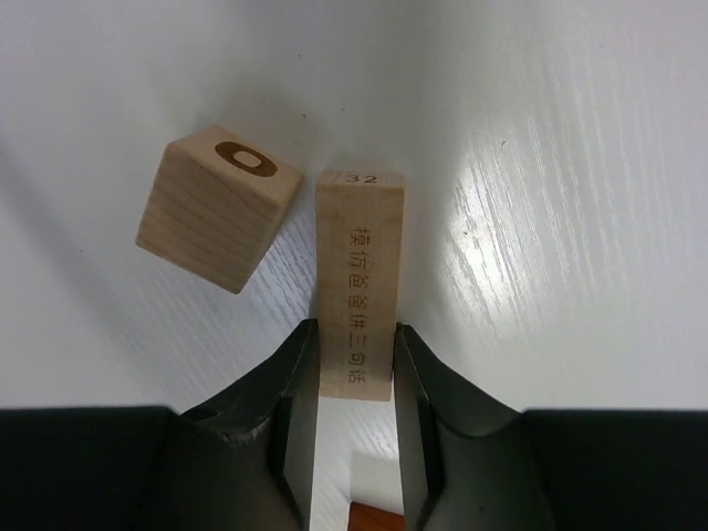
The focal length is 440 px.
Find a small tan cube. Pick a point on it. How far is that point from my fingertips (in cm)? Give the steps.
Where the fingertips would meet: at (353, 334), depth ~ 14.9 cm
Small tan cube: at (222, 196), depth ~ 10.4 cm
Forward = object depth - fingertip depth = 10.4 - 14.9 = -4.5 cm
Right of the fingertips ~ -3.1 cm
Down from the fingertips ~ -3.9 cm
Distance = sqrt(forward**2 + right**2 + down**2) = sqrt((-4.5)**2 + (-3.1)**2 + (-3.9)**2) = 6.7 cm
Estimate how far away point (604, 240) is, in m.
0.130
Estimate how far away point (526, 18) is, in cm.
10.7
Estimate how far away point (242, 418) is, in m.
0.070
